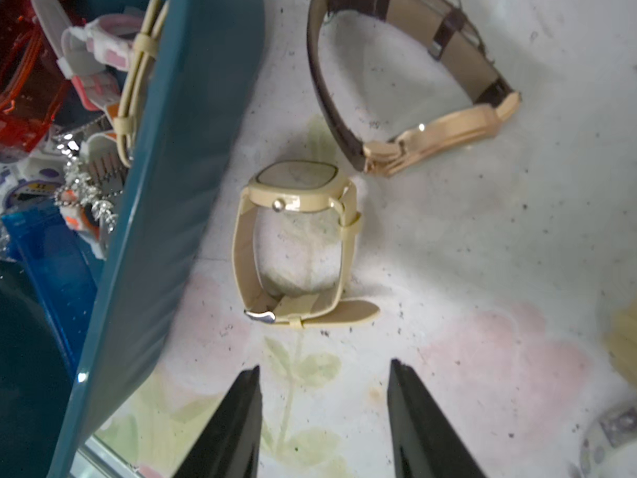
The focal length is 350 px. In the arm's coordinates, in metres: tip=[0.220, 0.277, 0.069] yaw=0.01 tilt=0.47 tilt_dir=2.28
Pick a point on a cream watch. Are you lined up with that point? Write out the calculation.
Cream watch: pixel (297, 249)
Where the gripper would land: (359, 313)
Gap right in the image: about -0.032 m
Gap up in the image: about 0.017 m
Image right, in the arm's axes = (cos(yaw), sin(yaw)) = (cos(0.01), sin(0.01)) = (1.000, 0.010)
Image up, in the arm's axes = (-sin(yaw), cos(yaw)) = (-0.010, 1.000)
Move = gap right * image right + gap up * image up = -0.032 * (1.000, 0.010) + 0.017 * (-0.010, 1.000) = (-0.032, 0.017) m
Target = tip + move = (0.220, 0.277) + (-0.032, 0.017) = (0.188, 0.294) m
Length of the move = sqrt((-0.032)^2 + 0.017^2) = 0.036 m
Lined up (within 0.02 m)? 0.036 >= 0.02, so no
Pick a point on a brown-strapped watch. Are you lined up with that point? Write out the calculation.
Brown-strapped watch: pixel (400, 80)
Where the gripper would land: (359, 313)
Gap right in the image: about 0.012 m
Gap up in the image: about 0.084 m
Image right, in the arm's axes = (cos(yaw), sin(yaw)) = (cos(0.01), sin(0.01)) = (1.000, 0.010)
Image up, in the arm's axes = (-sin(yaw), cos(yaw)) = (-0.010, 1.000)
Move = gap right * image right + gap up * image up = 0.012 * (1.000, 0.010) + 0.084 * (-0.010, 1.000) = (0.011, 0.084) m
Target = tip + move = (0.220, 0.277) + (0.011, 0.084) = (0.231, 0.361) m
Length of the move = sqrt(0.011^2 + 0.084^2) = 0.085 m
Lined up (within 0.02 m)? 0.085 >= 0.02, so no
